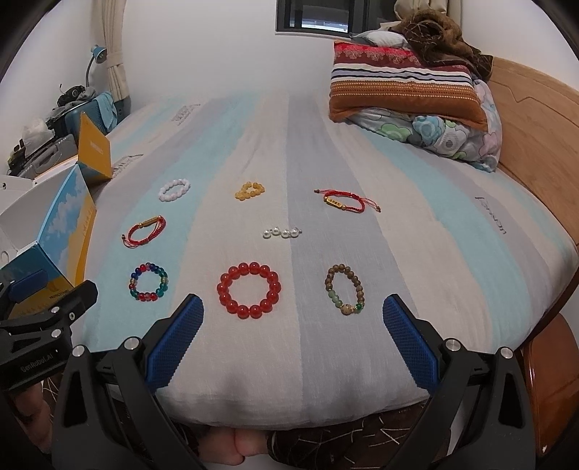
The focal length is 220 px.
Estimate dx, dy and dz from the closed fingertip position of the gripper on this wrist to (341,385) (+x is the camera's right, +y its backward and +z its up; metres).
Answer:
(0.044, -0.050, -0.110)

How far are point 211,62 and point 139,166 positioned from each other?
0.875 m

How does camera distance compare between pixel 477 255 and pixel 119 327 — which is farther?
pixel 477 255

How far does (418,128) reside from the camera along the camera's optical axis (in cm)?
67.5

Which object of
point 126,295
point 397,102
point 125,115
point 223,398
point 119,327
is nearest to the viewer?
point 223,398

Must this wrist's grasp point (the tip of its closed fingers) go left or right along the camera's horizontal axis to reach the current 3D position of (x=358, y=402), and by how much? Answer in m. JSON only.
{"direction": "right", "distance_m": 0.062}

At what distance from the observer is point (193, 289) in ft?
0.797

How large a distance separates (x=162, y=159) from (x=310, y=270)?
1.748 ft

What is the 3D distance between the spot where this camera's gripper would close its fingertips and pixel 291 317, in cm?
11.2

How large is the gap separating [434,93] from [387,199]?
0.566 metres

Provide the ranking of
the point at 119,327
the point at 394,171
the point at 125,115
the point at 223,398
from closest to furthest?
the point at 223,398 < the point at 119,327 < the point at 394,171 < the point at 125,115

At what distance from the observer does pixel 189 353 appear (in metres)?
0.189

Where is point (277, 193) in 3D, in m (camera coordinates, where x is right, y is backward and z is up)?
(-0.032, -0.390, 0.074)

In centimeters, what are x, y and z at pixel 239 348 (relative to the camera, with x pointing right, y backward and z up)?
(-5.6, -20.0, -11.4)

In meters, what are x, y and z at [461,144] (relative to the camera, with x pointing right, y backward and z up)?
(0.619, -0.604, 0.340)

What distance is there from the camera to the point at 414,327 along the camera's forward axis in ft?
0.260

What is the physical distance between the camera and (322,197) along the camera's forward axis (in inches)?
15.30

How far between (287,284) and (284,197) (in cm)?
17.6

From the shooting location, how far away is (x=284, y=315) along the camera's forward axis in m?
0.230

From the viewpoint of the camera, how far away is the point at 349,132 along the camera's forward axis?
0.760m

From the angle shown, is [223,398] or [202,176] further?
[202,176]

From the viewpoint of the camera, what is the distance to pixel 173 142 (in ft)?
2.062

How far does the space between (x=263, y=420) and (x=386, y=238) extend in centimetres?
29.6

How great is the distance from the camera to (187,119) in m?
0.830

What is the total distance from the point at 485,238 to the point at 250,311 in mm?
451

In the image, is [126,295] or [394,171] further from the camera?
[394,171]

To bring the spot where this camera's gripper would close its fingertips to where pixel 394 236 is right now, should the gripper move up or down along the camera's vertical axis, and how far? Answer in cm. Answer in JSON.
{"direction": "up", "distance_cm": 3.5}
